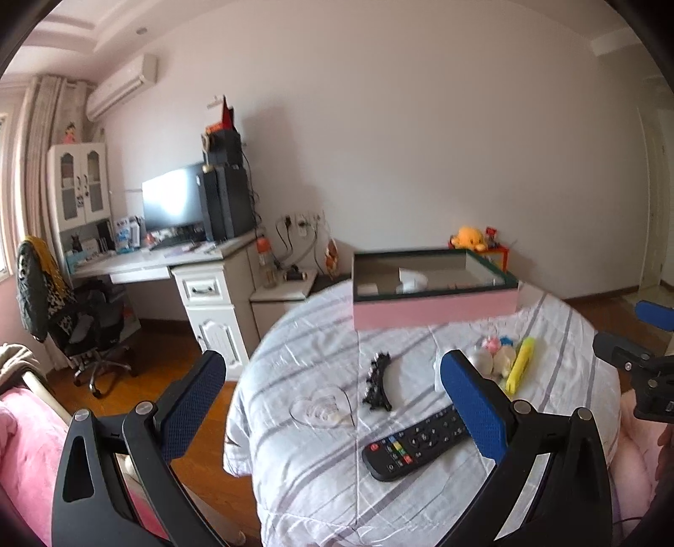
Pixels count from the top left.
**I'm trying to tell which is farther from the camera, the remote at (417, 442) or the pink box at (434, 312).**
pink box

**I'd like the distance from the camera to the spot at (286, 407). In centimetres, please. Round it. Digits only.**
25

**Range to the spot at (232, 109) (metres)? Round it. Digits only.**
1.14

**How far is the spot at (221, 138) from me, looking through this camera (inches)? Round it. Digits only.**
43

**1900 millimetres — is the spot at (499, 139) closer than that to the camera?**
Yep

